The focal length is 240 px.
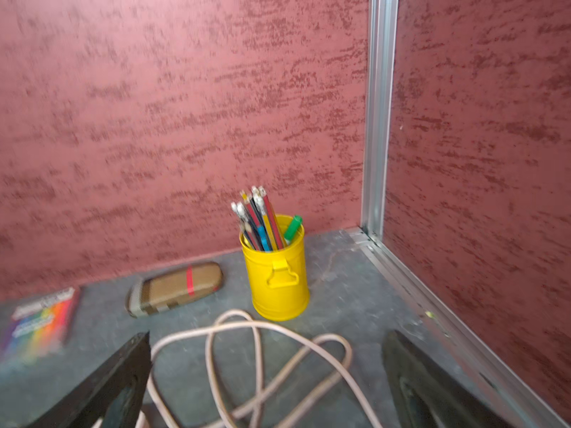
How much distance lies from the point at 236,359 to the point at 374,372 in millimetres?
167

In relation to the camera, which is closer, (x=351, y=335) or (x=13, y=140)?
(x=351, y=335)

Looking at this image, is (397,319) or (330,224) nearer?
(397,319)

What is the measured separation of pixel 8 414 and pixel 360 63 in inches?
27.76

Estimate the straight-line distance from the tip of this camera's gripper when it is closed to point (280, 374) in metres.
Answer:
0.228

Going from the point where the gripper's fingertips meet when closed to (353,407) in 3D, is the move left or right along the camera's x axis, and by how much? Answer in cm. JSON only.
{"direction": "right", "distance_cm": 7.7}

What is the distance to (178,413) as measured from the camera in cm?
26.3

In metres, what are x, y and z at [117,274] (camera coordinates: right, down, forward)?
(-0.371, 0.124, 0.500)

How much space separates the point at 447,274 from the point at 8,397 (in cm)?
63.9

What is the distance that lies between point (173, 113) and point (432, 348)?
1.622 ft

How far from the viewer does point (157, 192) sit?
44.7 centimetres

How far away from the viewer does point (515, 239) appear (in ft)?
0.980

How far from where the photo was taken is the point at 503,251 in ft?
1.028

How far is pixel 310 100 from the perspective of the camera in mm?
452

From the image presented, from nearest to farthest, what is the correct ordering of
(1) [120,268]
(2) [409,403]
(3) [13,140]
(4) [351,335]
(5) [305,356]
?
1. (2) [409,403]
2. (5) [305,356]
3. (4) [351,335]
4. (3) [13,140]
5. (1) [120,268]

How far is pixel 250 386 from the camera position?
28.3 centimetres

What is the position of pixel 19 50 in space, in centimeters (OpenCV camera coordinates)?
(-39.6, -22.6, 31.6)

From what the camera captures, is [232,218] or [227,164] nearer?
[227,164]

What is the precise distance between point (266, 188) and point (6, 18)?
457 mm

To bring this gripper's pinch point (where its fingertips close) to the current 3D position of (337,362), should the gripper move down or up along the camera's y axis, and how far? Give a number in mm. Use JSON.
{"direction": "down", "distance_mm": 108}

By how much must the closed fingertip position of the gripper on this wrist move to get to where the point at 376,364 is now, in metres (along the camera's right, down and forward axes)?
(0.114, 0.116, 0.202)

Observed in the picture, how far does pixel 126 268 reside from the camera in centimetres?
50.0

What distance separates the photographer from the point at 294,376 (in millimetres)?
290

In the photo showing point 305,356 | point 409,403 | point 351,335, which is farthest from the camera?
point 351,335

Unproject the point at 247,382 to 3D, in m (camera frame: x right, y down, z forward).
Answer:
(-0.047, 0.187, 0.287)

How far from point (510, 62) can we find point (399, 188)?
9.33 inches

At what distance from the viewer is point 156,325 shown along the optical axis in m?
0.365
